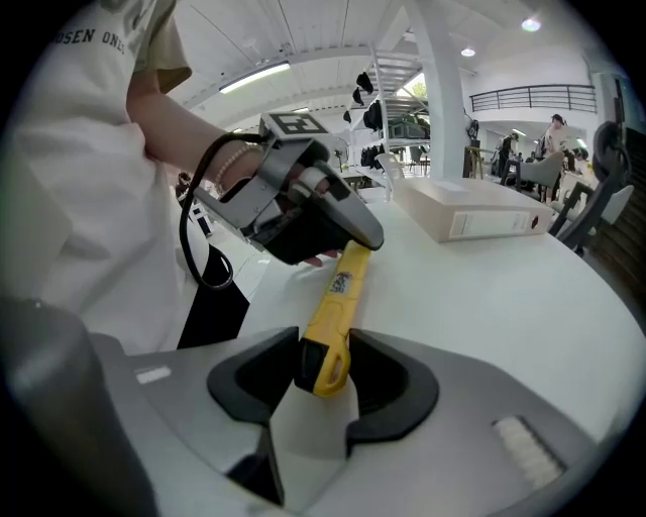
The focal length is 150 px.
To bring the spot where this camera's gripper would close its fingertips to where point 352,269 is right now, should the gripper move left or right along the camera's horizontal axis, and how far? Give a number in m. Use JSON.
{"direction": "right", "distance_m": 0.029}

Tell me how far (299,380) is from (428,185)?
1.189 feet

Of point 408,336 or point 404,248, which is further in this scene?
point 404,248

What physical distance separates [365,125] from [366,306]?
1806 millimetres

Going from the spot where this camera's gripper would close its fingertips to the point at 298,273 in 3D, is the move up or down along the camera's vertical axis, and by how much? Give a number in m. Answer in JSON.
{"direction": "up", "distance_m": 0.028}

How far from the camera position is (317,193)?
0.13 metres

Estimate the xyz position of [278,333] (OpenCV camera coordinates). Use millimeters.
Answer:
(-32, 51, 88)

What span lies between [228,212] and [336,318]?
11.8 cm

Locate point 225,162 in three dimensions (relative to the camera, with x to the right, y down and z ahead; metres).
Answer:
(-0.104, -0.095, 0.123)

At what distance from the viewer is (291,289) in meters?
0.18

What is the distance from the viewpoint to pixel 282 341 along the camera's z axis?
0.08m

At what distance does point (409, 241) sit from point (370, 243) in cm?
10.8

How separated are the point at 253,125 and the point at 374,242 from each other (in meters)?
5.30

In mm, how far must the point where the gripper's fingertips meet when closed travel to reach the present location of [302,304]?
56

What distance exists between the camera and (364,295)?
156 mm

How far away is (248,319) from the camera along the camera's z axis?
0.495 ft

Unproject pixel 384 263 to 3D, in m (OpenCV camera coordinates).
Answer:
(0.073, 0.011, 0.190)

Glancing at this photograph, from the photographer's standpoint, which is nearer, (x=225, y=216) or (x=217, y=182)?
(x=225, y=216)

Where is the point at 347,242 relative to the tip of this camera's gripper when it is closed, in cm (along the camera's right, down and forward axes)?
(2.9, -6.6, 5.7)

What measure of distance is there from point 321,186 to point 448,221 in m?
0.18

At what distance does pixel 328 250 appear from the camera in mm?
174

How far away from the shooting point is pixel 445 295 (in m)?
0.13

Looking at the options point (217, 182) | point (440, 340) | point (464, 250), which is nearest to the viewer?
point (440, 340)

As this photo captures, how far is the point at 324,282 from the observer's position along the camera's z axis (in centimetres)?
18.1

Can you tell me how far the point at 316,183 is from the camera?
0.427 ft

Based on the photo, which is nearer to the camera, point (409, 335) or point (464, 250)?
point (409, 335)

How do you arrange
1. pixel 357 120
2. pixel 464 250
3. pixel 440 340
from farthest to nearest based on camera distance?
pixel 357 120, pixel 464 250, pixel 440 340
